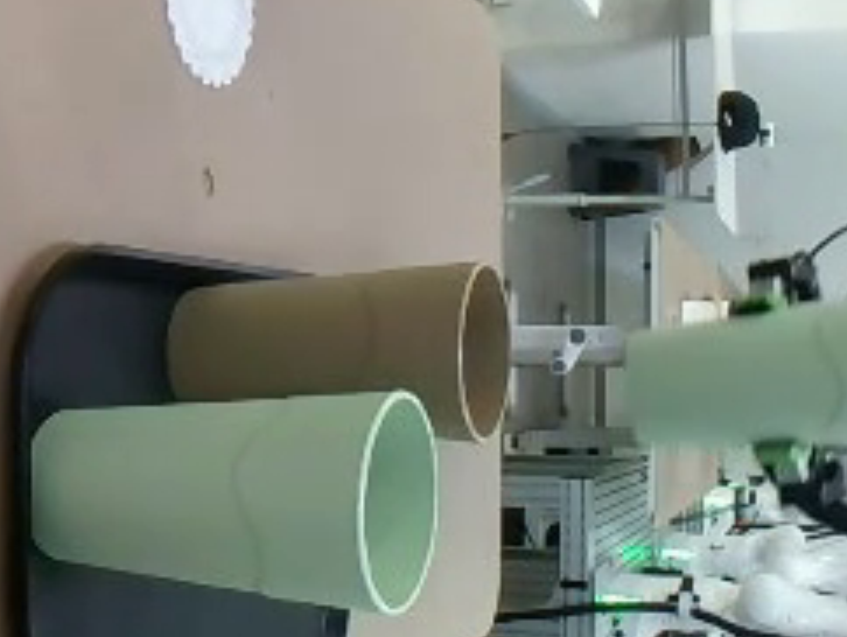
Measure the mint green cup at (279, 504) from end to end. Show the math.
True span ≈ 16.2 cm
Edge pixels: (33, 504), (435, 504)
Apparent span = 435 - 33 = 402 px
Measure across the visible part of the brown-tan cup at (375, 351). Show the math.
True span ≈ 16.3 cm
Edge pixels: (169, 351), (509, 351)
Apparent span = 509 - 169 = 340 px
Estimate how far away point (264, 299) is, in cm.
58.9
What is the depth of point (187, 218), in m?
0.613
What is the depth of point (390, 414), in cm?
48.2
